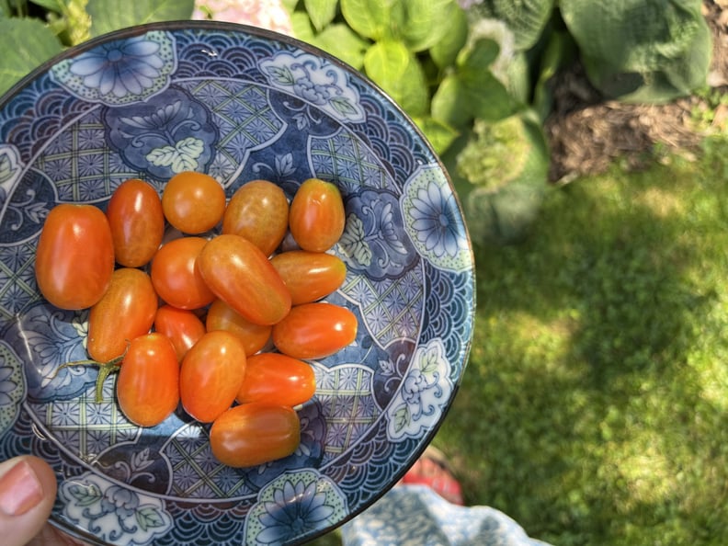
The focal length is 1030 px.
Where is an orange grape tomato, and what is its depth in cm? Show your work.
Position in the image: (74, 256)
Opposite edges: (70, 309), (79, 205)
Span in the image = √((79 - 70)² + (309 - 205)²) = 104 px
True span ≈ 3.2 cm
Distance from the camera = focal length × true span / span in the image = 1030 × 3.2 / 104 = 31.7 cm
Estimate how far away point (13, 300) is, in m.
0.321
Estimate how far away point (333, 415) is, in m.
0.338
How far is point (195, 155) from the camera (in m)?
0.340
